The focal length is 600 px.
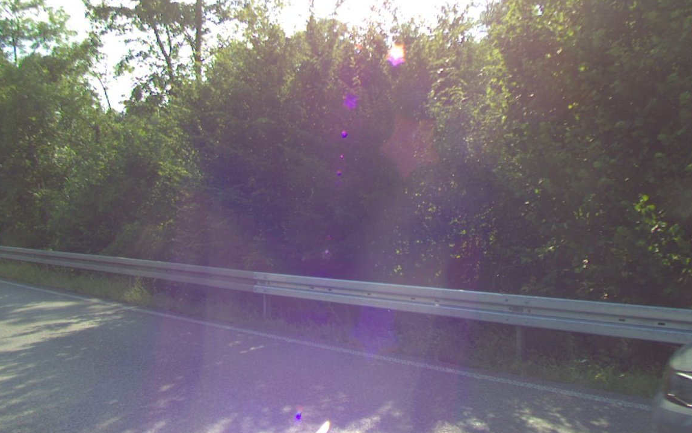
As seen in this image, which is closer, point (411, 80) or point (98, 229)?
point (411, 80)

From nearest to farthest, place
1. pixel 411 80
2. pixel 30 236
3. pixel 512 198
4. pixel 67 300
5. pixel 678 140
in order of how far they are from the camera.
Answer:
pixel 678 140 < pixel 512 198 < pixel 411 80 < pixel 67 300 < pixel 30 236

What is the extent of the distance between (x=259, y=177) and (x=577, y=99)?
562 cm

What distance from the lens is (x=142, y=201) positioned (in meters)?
15.1

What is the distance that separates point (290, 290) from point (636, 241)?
438cm

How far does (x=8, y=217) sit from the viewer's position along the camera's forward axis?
1810 centimetres

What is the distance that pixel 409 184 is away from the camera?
10286mm

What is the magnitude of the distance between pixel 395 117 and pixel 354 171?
1295mm

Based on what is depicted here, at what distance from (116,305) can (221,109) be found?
3795 millimetres

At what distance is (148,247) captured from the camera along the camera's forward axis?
47.5ft

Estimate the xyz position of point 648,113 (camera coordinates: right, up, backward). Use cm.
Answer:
(310, 103, -626)

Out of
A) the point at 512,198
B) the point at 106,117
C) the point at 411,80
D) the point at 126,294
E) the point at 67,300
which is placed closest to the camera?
the point at 512,198

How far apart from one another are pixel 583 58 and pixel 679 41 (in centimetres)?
115

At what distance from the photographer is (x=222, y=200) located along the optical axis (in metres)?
10.3

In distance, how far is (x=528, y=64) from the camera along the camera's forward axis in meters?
6.81

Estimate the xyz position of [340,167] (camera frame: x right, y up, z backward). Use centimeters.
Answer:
(-11, 81, -1020)

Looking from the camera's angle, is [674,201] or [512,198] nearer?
[674,201]

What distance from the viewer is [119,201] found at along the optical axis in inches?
582

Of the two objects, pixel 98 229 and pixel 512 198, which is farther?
pixel 98 229

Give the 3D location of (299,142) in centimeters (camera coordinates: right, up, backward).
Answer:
(-81, 123, -1021)

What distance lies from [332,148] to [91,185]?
9.34 metres

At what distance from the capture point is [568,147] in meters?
7.17

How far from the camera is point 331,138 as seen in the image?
9906 mm
